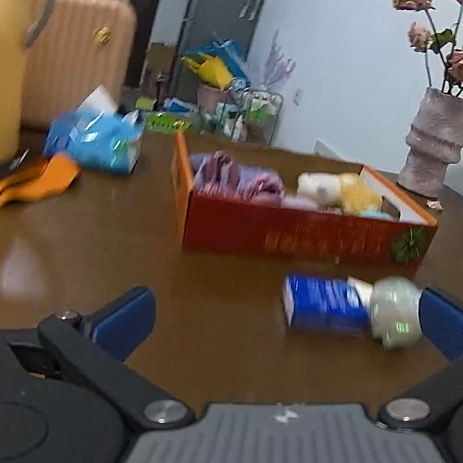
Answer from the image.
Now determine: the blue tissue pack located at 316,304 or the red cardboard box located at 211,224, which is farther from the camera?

Farther: the red cardboard box

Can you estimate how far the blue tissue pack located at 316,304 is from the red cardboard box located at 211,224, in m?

Somewhere around 0.137 meters.

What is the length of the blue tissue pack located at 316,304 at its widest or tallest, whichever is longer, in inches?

Roughly 3.0 inches at its longest.

